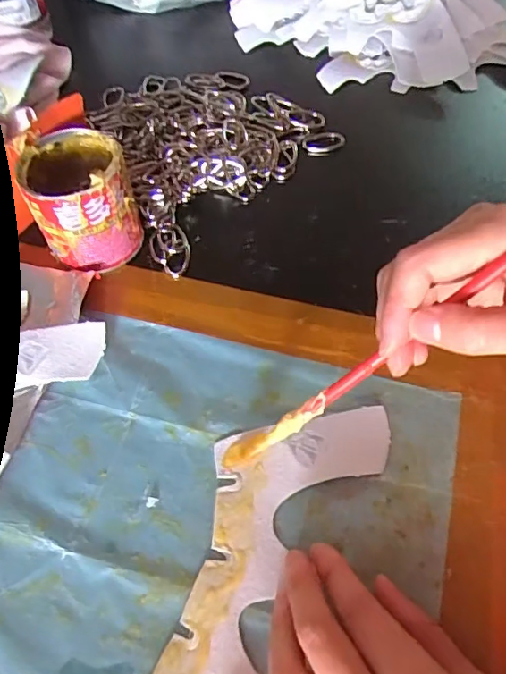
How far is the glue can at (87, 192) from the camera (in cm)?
35.6
